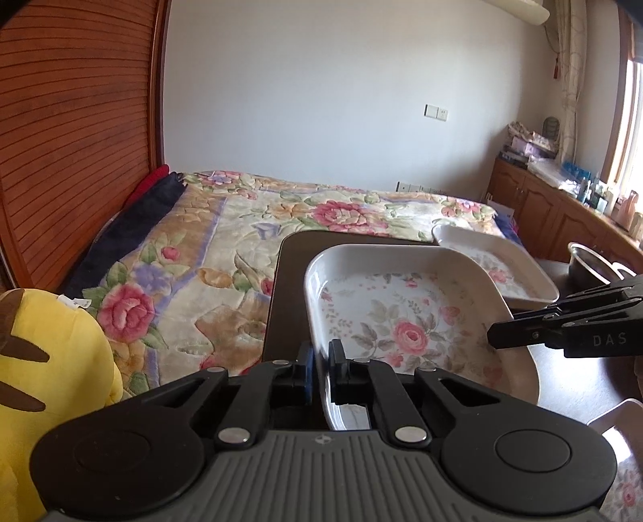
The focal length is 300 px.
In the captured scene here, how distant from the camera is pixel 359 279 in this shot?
0.706ft

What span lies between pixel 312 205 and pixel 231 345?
2.306 feet

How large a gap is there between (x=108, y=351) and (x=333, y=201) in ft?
3.163

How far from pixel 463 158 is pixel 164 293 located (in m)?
2.152

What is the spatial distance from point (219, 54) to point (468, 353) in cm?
207.6

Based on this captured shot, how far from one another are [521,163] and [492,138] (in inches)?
12.70

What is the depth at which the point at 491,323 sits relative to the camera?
0.643ft

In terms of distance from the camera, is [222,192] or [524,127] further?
[524,127]

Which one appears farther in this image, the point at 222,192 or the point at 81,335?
the point at 222,192

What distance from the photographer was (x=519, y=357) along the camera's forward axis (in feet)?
0.549

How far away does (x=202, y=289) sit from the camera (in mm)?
596

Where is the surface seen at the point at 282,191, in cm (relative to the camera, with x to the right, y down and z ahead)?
(-17.6, -35.2, 115.6)

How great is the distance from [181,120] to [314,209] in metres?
1.373

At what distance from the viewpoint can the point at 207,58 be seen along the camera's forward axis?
141.5 cm

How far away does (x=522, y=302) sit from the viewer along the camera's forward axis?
0.254m

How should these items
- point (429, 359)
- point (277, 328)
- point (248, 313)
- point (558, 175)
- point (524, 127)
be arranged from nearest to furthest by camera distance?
point (429, 359), point (277, 328), point (248, 313), point (558, 175), point (524, 127)

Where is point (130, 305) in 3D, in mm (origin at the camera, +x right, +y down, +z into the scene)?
(-368, 49, 476)

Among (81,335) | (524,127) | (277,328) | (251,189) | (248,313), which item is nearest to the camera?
(277,328)

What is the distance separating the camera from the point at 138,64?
0.603 m

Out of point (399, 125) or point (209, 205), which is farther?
point (399, 125)

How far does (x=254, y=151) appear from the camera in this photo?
1.835 m

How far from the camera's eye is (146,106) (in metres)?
0.744

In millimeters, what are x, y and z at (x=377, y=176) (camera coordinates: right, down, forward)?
(363, -722, 2007)
